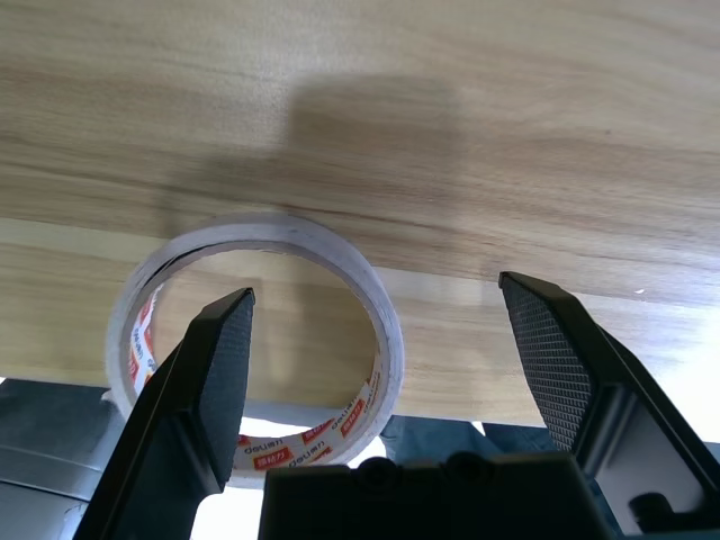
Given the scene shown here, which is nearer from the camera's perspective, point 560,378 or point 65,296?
point 560,378

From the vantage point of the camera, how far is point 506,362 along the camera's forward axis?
0.175 m

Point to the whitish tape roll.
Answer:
(253, 350)

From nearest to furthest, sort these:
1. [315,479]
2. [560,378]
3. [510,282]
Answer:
1. [315,479]
2. [560,378]
3. [510,282]

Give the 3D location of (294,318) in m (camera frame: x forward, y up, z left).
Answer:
(0.166, -0.018, 0.022)

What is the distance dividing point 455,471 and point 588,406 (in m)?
0.034

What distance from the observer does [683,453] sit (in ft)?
0.219

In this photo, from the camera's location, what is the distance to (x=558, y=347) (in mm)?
95

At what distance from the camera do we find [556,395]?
0.096m

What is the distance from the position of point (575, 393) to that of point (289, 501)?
0.059 metres

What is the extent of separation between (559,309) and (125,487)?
91 millimetres

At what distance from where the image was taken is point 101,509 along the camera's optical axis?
6.3 centimetres

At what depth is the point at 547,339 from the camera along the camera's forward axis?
10.2 cm

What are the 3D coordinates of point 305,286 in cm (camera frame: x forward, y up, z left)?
(16.0, -0.6, 1.8)

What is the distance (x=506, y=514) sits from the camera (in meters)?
0.058

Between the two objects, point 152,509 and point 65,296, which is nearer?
point 152,509

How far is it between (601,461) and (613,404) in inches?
0.57

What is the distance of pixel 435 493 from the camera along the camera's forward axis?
6.1 centimetres
